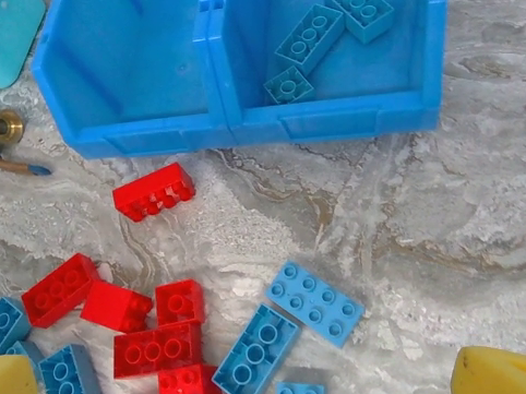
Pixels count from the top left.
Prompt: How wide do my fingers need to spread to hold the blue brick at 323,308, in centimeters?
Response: 3

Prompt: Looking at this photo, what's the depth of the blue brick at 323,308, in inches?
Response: 12

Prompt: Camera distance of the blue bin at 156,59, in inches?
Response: 18

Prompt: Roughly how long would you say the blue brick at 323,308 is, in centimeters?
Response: 6

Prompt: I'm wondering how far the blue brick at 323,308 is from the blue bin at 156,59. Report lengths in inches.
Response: 12

